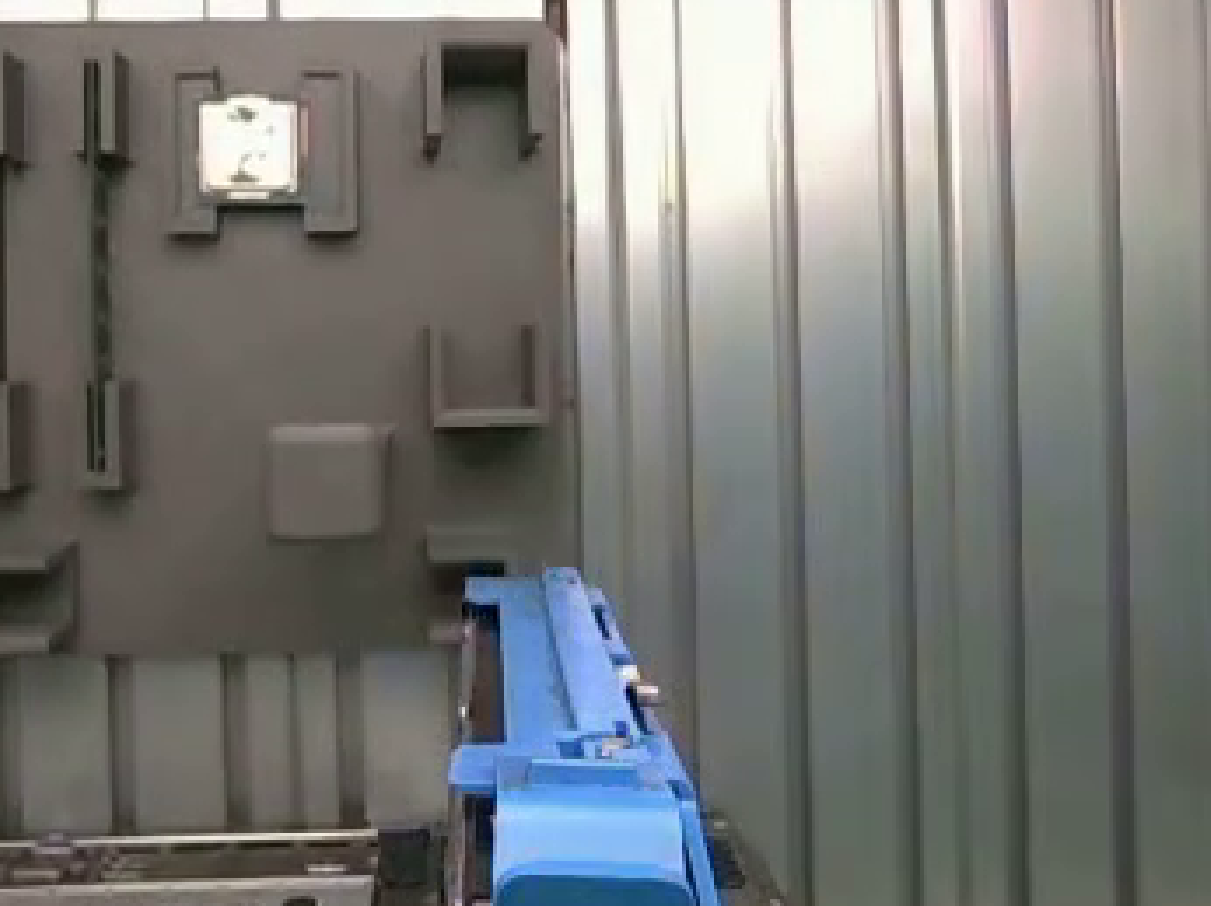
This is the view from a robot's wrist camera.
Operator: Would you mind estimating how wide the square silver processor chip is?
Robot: 0.035 metres
